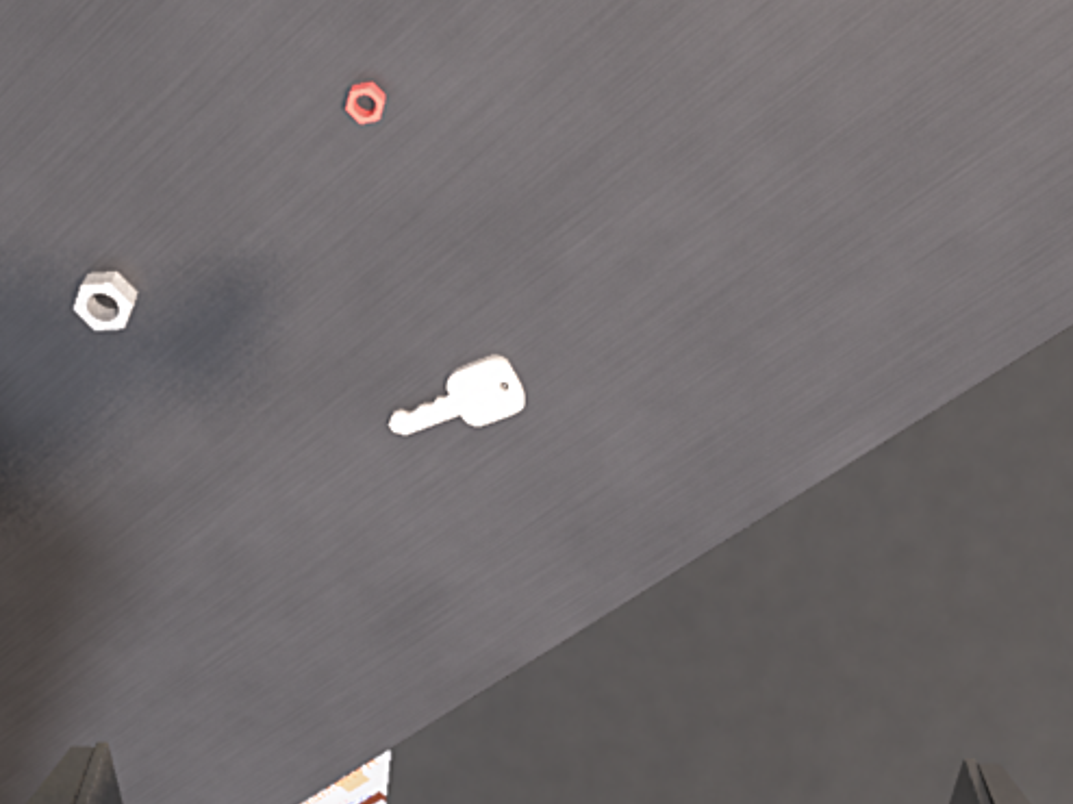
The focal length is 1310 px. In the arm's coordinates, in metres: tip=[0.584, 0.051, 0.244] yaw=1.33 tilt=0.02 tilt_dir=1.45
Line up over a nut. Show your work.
Nut: at (374, 94)
Where the gripper would land: (517, 22)
Error right in the picture ≈ -0.040 m
Error up in the picture ≈ -0.020 m
Picture right, in the arm's axes = (cos(yaw), sin(yaw)) = (cos(1.33), sin(1.33)) = (0.238, 0.971)
Picture up, in the arm's axes = (-sin(yaw), cos(yaw)) = (-0.971, 0.238)
Move = error right × picture right + error up × picture up = -0.040 × (0.238, 0.971) + (-0.020) × (-0.971, 0.238) = (0.010, -0.044) m
New position = tip + move = (0.584, 0.051) + (0.010, -0.044) = (0.594, 0.007) m
Distance to move = √(0.010² + (-0.044)²) = 0.045 m
Already lined up (within 0.02 m)? 0.045 ≥ 0.02, so no
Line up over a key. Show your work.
Key: at (468, 396)
Where the gripper would land: (517, 22)
Error right in the picture ≈ -0.014 m
Error up in the picture ≈ -0.124 m
Picture right, in the arm's axes = (cos(yaw), sin(yaw)) = (cos(1.33), sin(1.33)) = (0.238, 0.971)
Picture up, in the arm's axes = (-sin(yaw), cos(yaw)) = (-0.971, 0.238)
Move = error right × picture right + error up × picture up = -0.014 × (0.238, 0.971) + (-0.124) × (-0.971, 0.238) = (0.117, -0.043) m
New position = tip + move = (0.584, 0.051) + (0.117, -0.043) = (0.701, 0.008) m
Distance to move = √(0.117² + (-0.043)²) = 0.125 m
Already lined up (within 0.02 m)? 0.125 ≥ 0.02, so no
